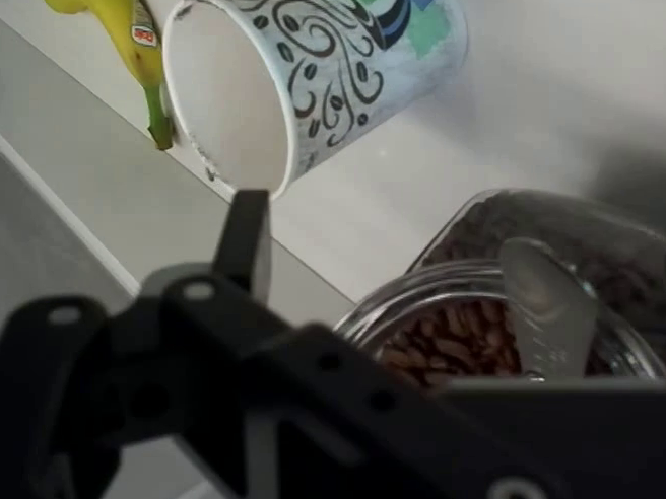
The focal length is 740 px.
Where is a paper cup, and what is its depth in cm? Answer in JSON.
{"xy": [306, 58], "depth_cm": 26.6}
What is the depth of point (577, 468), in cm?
8.2
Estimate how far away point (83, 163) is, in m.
0.62
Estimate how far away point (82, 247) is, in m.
0.54
